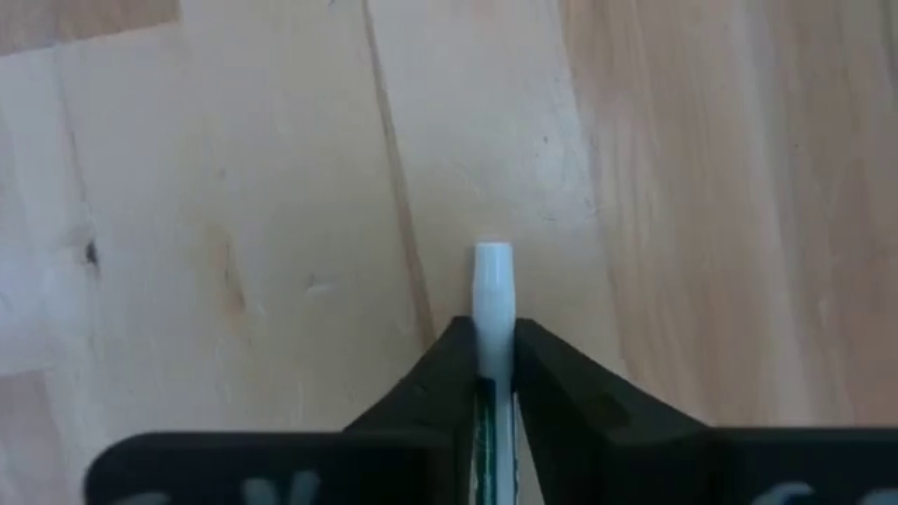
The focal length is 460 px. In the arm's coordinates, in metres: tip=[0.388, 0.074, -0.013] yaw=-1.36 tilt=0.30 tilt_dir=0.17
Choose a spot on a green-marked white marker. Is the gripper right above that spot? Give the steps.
Green-marked white marker: at (490, 303)
Spot straight below the gripper: (493, 331)
Gap right in the picture ≈ -0.001 m
Gap up in the picture ≈ 0.007 m
Picture right, in the arm's axes = (cos(yaw), sin(yaw)) = (cos(-1.36), sin(-1.36)) = (0.209, -0.978)
Picture up, in the arm's axes = (-sin(yaw), cos(yaw)) = (0.978, 0.209)
Move = gap right × picture right + gap up × picture up = -0.001 × (0.209, -0.978) + 0.007 × (0.978, 0.209) = (0.007, 0.002) m
Target = tip + move = (0.388, 0.074) + (0.007, 0.002) = (0.395, 0.076) m
Distance to move = √(0.007² + 0.002²) = 0.007 m
Lined up (within 0.02 m)? 0.007 < 0.02, so yes
